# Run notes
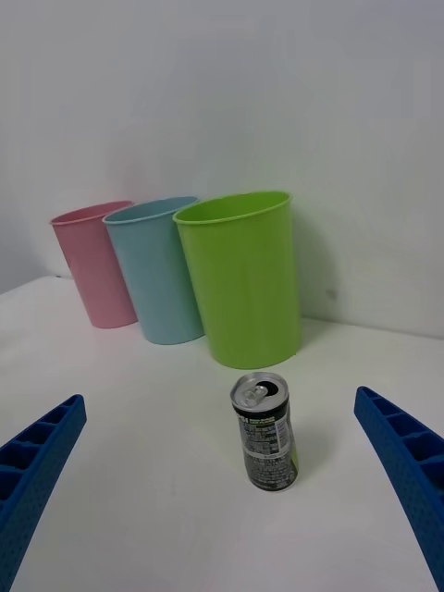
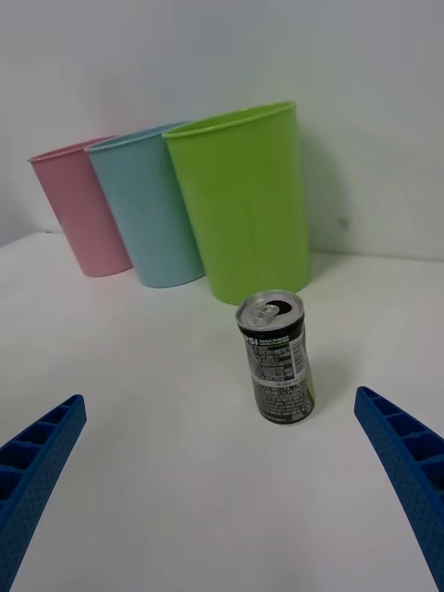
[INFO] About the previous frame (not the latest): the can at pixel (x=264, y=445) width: 4.5cm
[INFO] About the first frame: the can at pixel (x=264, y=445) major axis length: 11.3cm
